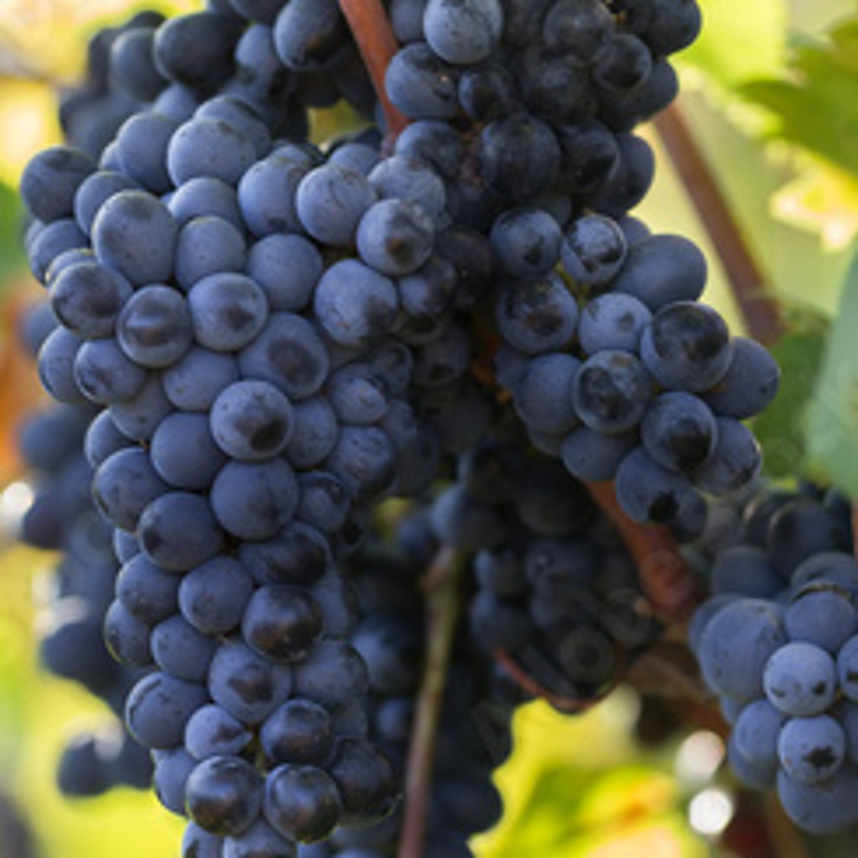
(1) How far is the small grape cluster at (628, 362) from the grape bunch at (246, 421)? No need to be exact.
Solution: 74 mm
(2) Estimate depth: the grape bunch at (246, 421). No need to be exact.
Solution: 494 mm
